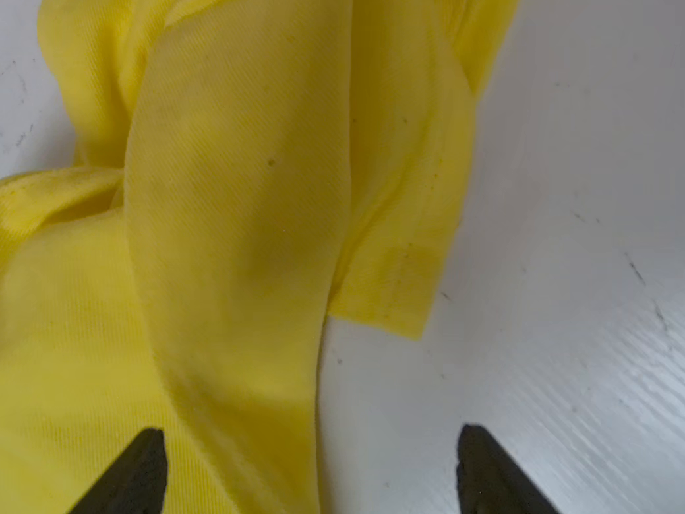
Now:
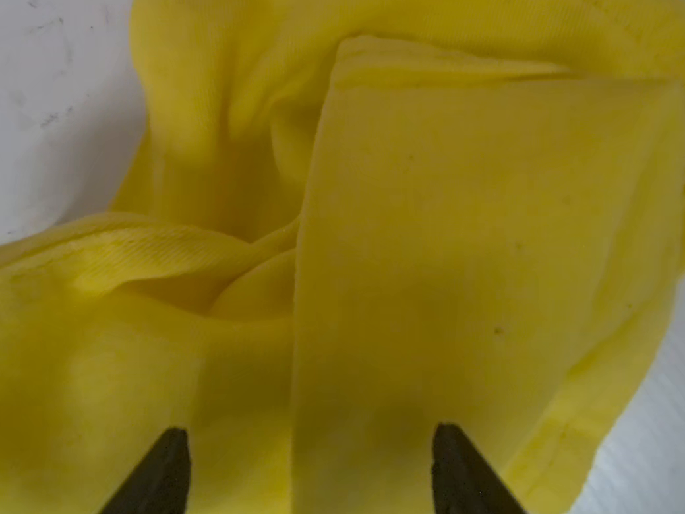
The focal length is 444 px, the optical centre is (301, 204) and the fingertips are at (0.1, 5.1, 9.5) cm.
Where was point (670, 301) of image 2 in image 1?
[469, 115]
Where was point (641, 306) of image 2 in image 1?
[425, 119]
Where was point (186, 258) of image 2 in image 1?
[72, 187]
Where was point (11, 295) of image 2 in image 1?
out of view
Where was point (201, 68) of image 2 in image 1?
[84, 55]
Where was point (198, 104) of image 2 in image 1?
[87, 83]
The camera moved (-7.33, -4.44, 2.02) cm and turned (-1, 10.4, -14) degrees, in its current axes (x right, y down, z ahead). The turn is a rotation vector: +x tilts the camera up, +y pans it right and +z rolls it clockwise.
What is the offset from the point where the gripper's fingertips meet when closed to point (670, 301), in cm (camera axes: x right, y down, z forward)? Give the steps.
In image 1: (469, 115)
Lens distortion: small
Corrected for the turn = (469, 115) rotated by (1, -10.4, 14) degrees = (399, 144)
Parallax in x = 399 - 670 = -271 px
Pixels from centre = 399 - 301 = 98 px
Depth = (focal length · move right - pixels from centre · move ahead) / parallax = (444 · (-7.33) - 98 · 2.02) / (-271) = (-3254.52 - 197.96) / (-271) = -3452.48 / (-271) = 12.7 cm
Right of the camera ≈ 10.6 cm
Down from the camera ≈ 2.6 cm
Offset = (right, down, depth) - fingertips = (10.6, 2.6, 12.7) - (0.1, 5.1, 9.5) = (10.5, -2.5, 3.2) cm
Between the fingers? no
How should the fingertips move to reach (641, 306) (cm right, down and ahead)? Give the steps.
In image 1: (425, 119)
Lens distortion: small
Corrected for the turn = (425, 119) rotated by (1, -10.4, 14) degrees = (359, 136)
Parallax in x = 359 - 641 = -282 px
Pixels from centre = 359 - 301 = 58 px
Depth = (focal length · move right - pixels from centre · move ahead) / parallax = (444 · (-7.33) - 58 · 2.02) / (-282) = (-3254.52 - 117.16) / (-282) = -3371.68 / (-282) = 12.0 cm
Right of the camera ≈ 9.2 cm
Down from the camera ≈ 2.6 cm
Offset = (right, down, depth) - fingertips = (9.2, 2.6, 12.0) - (0.1, 5.1, 9.5) = (9.1, -2.5, 2.5) cm
Between the fingers? no
